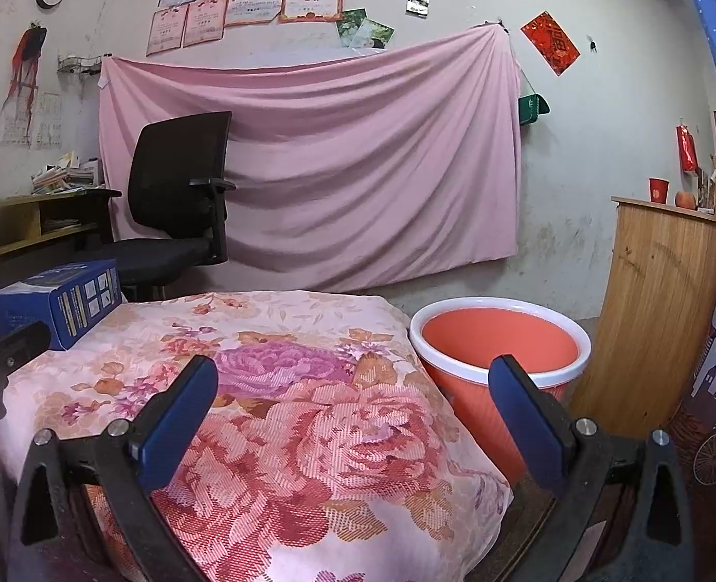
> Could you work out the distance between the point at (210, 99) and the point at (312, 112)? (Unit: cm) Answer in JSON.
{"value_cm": 41.9}
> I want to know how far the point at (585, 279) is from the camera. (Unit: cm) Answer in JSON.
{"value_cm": 148.8}
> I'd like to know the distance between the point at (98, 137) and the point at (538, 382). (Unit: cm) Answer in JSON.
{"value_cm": 170.7}
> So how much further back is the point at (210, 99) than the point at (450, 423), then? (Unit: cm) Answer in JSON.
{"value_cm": 70.2}
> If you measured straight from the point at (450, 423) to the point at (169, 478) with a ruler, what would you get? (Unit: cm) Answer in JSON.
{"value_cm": 25.1}
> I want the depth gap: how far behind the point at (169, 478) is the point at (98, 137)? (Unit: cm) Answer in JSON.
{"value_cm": 87.5}
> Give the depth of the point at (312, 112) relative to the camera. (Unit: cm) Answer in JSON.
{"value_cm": 106.2}
